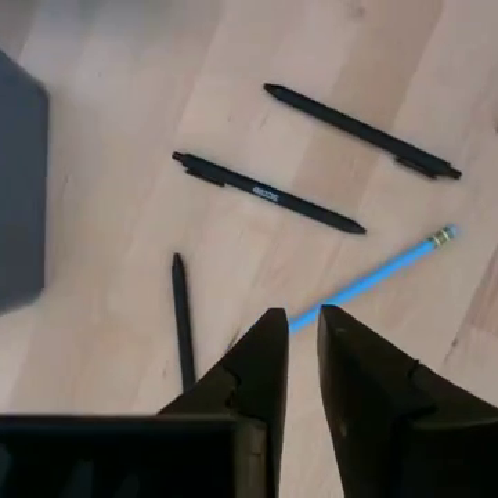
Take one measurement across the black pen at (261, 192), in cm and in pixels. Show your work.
Physical span: about 14.5 cm
Endpoints: (171, 156), (363, 233)
Apparent span = sqrt((363 - 171)^2 + (233 - 156)^2) = 207 px
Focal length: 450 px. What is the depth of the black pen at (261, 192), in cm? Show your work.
Distance from the camera = focal length * physical span / apparent span = 450 * 14.5 / 207 = 31.5 cm
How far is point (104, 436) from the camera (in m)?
0.034
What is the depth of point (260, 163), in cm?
31.8
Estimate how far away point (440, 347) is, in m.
0.300
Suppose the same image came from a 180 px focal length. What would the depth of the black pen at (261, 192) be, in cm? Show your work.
Distance from the camera = focal length * physical span / apparent span = 180 * 14.5 / 207 = 12.6 cm
